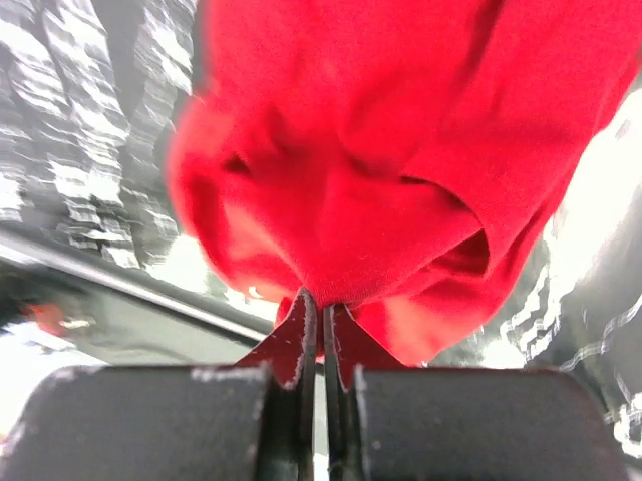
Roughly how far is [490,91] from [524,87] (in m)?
0.02

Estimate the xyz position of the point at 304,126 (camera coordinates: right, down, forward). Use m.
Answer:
(-0.012, -0.068, 0.226)

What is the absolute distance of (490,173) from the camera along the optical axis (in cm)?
19.4

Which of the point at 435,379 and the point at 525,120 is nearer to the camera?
the point at 435,379

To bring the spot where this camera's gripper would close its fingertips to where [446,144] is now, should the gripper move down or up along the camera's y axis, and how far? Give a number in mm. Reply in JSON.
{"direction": "up", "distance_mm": 72}

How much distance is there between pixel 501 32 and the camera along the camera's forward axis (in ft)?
0.60

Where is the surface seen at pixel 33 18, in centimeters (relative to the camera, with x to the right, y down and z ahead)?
(-19.9, -15.5, 26.6)

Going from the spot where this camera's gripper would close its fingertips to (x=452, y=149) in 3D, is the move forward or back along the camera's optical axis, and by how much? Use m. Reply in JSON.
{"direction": "forward", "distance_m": 0.053}

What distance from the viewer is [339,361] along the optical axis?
80 mm

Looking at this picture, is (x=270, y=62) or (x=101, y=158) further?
(x=101, y=158)

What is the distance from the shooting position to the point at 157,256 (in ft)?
1.13

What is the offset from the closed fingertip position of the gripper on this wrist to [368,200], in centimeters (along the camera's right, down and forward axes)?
(2.4, -4.2, 5.4)

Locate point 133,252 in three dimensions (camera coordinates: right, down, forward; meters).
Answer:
(-0.172, 0.006, 0.352)

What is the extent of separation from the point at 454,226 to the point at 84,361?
472 millimetres

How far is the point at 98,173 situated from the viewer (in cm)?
31.8

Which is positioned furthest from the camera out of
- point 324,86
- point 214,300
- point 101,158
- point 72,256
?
point 72,256

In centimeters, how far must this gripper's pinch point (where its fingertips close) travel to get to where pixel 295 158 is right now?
10.9

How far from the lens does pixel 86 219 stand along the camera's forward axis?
0.35 meters

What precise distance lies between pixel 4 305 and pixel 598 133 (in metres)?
0.52

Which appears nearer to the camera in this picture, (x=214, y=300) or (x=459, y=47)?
(x=459, y=47)

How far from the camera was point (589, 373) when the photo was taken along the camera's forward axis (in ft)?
0.91

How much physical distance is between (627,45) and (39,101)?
0.38m

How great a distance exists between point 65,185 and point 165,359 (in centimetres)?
19.8

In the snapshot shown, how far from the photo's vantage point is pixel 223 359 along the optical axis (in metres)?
0.39

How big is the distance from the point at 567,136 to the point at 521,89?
33 millimetres

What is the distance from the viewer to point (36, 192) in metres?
0.35

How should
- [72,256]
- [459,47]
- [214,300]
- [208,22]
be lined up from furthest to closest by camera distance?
1. [72,256]
2. [214,300]
3. [208,22]
4. [459,47]
